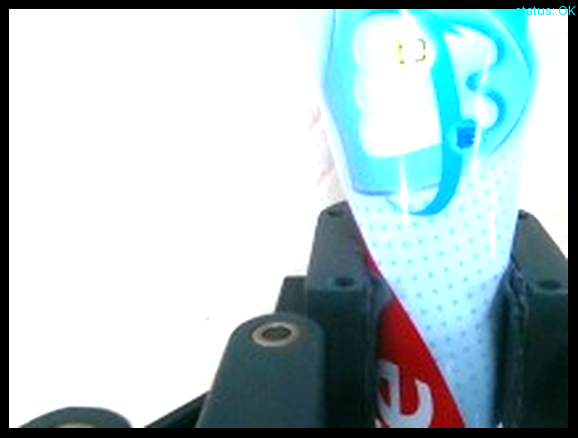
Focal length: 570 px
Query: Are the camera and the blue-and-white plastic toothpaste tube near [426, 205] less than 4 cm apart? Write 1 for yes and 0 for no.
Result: 0
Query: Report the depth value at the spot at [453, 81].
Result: 7.7 cm or so.
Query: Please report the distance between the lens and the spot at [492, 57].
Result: It's about 7.6 cm away.
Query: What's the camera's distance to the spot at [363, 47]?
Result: Close to 7.9 cm.
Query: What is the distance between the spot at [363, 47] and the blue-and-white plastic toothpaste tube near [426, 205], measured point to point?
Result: approx 2.3 cm
